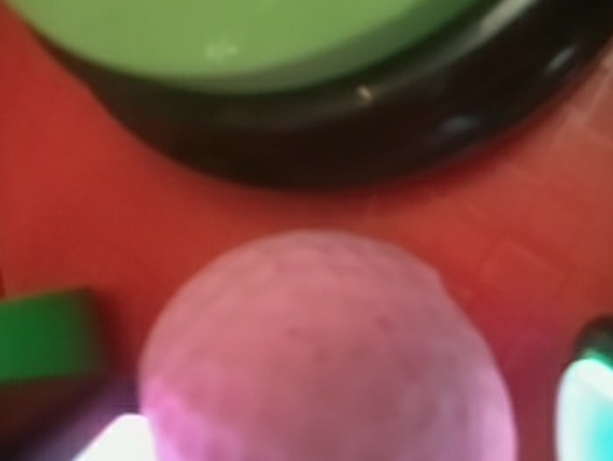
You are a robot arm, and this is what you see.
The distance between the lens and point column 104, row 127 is 4 in.
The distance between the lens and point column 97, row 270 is 4 in.
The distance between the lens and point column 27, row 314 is 3 in.
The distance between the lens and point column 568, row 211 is 3 in.
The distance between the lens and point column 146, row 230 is 3 in.
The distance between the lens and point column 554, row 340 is 3 in.
